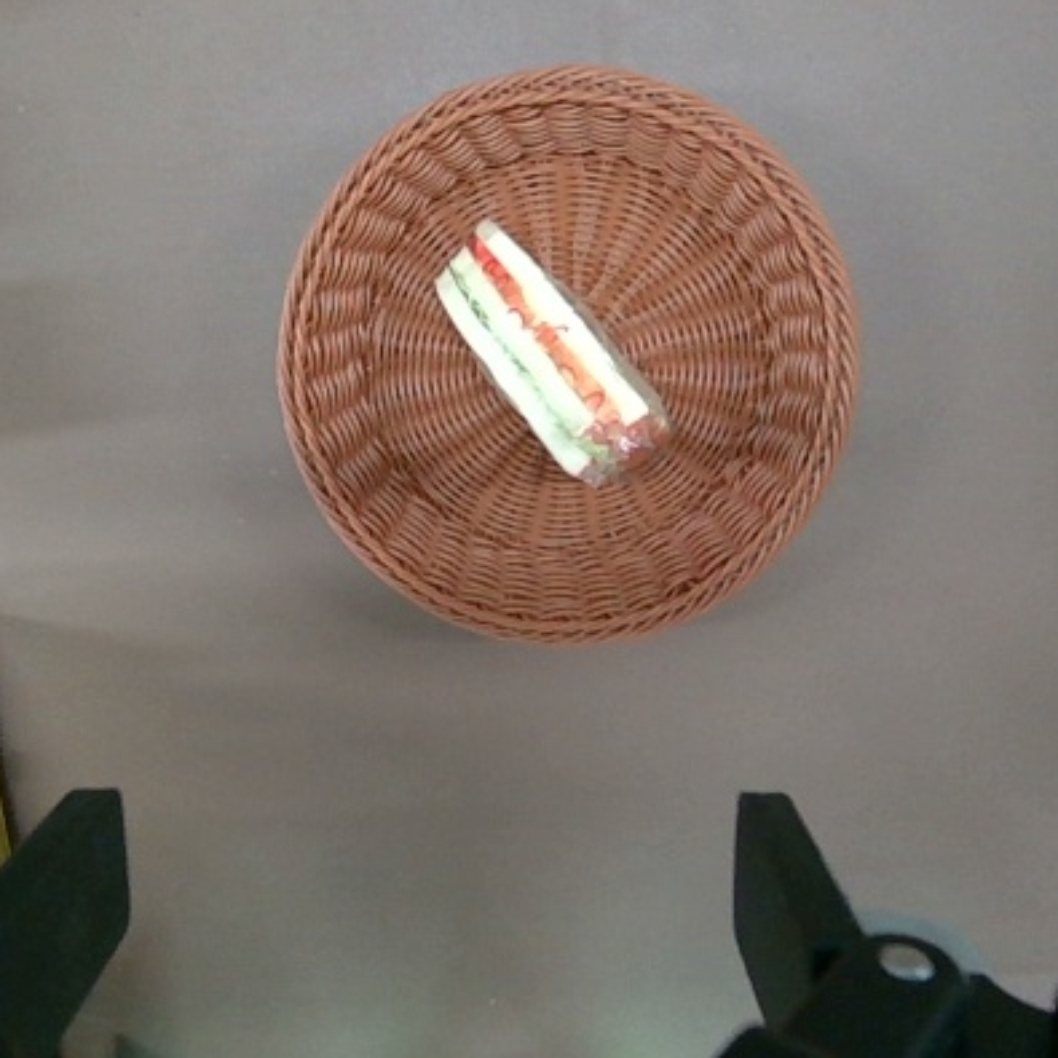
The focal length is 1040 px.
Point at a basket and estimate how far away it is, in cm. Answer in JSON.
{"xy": [376, 462], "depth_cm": 57.5}
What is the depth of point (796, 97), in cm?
54.5
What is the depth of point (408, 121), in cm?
50.0
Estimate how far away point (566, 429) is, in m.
0.46
